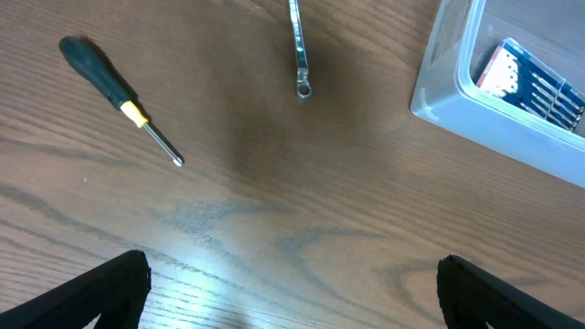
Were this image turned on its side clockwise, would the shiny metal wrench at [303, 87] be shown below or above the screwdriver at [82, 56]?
Below.
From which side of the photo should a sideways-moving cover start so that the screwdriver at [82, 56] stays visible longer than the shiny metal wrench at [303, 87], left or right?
Right.
